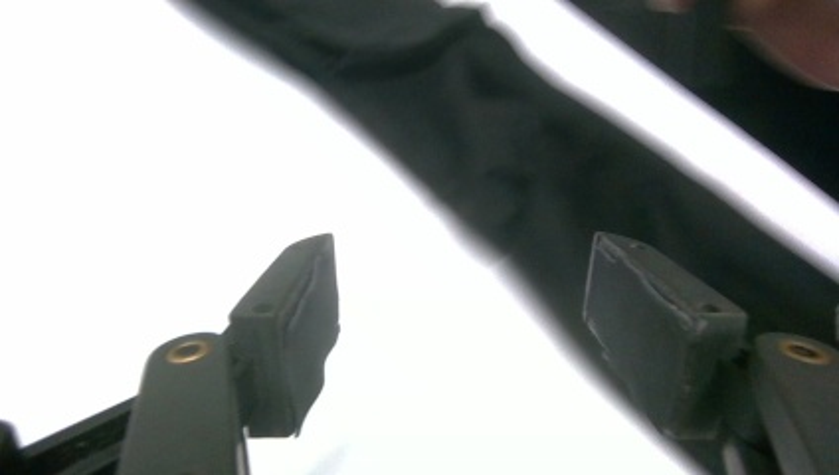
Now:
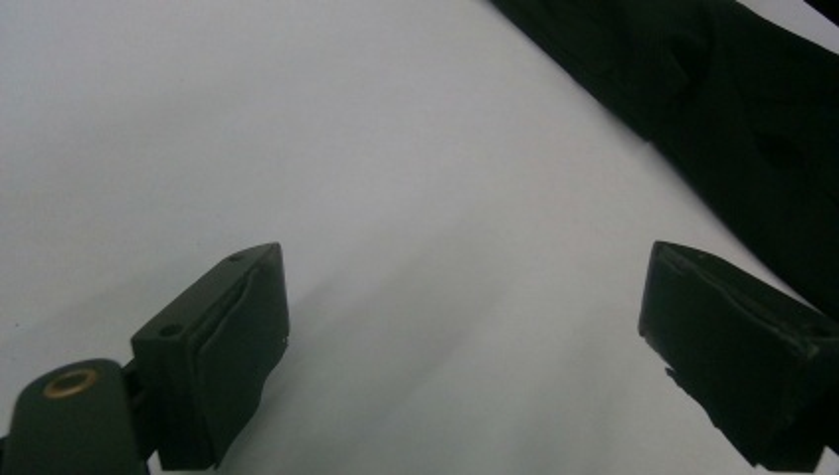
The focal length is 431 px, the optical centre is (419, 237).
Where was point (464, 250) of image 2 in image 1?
hidden
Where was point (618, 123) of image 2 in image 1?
[477, 236]
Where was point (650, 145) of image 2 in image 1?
[505, 259]
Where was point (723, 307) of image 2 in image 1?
on the gripper
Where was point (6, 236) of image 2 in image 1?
out of view
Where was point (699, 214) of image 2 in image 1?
[553, 327]
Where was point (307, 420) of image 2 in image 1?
out of view
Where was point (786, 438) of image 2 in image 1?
on the gripper
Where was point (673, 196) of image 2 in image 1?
[526, 310]
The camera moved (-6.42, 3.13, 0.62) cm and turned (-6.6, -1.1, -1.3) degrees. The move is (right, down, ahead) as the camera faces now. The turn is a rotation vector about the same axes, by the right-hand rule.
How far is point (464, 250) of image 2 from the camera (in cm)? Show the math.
Match in image 1: hidden, so can't triangulate
Estimated depth ≈ 14.9 cm
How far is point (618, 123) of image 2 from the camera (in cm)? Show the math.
Match in image 1: (477, 236)
Lens distortion: small
With the camera's turn undone = (477, 236) rotated by (6.6, 1.1, 1.3) degrees = (486, 187)
Parallax in x = 486 − 618 = -132 px
Pixels from centre = 486 − 419 = 67 px
Depth = (focal length × move right − pixels from centre × move ahead) / parallax = (431 × (-6.42) − 67 × 0.62) / (-132) = (-2767.02 − 41.54) / (-132) = -2808.56 / (-132) = 21.3 cm
